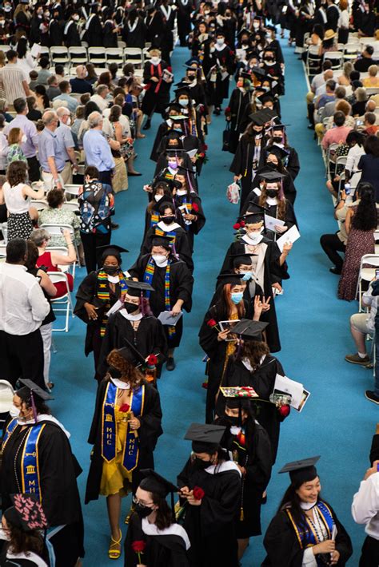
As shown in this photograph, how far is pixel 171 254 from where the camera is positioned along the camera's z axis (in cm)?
787

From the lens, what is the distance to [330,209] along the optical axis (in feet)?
41.1

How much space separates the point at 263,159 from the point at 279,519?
21.8 feet

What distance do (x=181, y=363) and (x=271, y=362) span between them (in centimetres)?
263

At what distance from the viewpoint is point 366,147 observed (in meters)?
10.2

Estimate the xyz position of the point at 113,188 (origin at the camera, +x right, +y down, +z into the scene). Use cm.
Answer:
(-117, -146, 1299)

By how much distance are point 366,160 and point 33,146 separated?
4.58 m

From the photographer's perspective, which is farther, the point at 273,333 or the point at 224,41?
the point at 224,41

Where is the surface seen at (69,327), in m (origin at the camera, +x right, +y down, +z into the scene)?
(-1.30, 0.48, 9.12)

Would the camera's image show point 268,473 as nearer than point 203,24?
Yes

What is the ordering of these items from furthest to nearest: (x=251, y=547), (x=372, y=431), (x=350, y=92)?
(x=350, y=92)
(x=372, y=431)
(x=251, y=547)

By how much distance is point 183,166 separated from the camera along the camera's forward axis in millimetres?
10188

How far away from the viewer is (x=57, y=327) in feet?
30.0

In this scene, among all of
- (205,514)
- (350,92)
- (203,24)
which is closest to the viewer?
(205,514)

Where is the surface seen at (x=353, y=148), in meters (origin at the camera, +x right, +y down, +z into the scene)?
(2.11, -1.74, 10.89)

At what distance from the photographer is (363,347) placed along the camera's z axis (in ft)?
27.2

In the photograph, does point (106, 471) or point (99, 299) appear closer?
point (106, 471)

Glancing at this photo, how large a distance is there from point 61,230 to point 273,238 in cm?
233

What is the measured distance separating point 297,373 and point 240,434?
3041mm

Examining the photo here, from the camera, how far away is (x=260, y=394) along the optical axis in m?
5.84

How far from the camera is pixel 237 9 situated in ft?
77.2

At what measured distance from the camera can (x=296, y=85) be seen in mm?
19438

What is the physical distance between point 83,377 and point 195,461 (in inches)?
133
